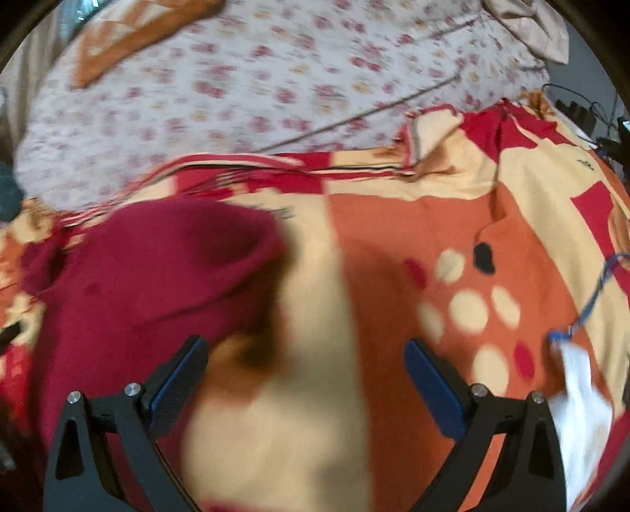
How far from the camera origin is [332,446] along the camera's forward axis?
4.96 inches

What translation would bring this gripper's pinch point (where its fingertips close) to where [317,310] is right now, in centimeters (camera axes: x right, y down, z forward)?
(0.9, -0.5, 5.5)

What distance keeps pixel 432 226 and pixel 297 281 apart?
6.07 inches

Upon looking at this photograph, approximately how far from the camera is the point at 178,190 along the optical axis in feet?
1.141

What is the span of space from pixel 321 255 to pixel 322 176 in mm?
159

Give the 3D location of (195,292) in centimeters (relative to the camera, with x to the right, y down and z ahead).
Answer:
(-6.6, 1.4, 13.7)

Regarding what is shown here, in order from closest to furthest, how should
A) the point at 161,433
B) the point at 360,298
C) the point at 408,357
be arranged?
the point at 161,433 → the point at 408,357 → the point at 360,298

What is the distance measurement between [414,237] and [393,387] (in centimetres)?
14.8

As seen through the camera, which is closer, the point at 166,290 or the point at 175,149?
the point at 166,290

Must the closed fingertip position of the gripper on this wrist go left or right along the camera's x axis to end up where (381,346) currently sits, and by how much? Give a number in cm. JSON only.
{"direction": "right", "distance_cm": 5.3}

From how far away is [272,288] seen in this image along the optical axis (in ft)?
0.673

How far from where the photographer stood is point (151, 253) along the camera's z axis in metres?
0.129

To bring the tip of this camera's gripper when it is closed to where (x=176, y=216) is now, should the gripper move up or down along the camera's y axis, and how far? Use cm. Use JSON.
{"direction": "up", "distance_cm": 7.1}

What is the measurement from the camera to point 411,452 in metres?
0.113

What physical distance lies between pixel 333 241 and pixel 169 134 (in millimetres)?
346

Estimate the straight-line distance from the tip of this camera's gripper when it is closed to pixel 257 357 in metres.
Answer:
0.060

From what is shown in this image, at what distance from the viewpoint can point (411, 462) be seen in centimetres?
10.9

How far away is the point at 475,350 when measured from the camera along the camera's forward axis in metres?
0.134

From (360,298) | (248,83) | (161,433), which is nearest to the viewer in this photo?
(161,433)

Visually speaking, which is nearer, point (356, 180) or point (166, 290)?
point (166, 290)

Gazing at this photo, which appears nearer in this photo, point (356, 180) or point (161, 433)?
point (161, 433)

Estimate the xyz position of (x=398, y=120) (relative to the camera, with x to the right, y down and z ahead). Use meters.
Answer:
(0.145, -0.228, 0.300)

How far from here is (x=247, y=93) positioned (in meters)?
0.299

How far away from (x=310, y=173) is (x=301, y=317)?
0.730 ft

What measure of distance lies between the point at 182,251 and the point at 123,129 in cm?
41.8

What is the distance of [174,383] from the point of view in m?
0.075

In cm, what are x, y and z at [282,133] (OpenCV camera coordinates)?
(-3.4, -20.5, 32.3)
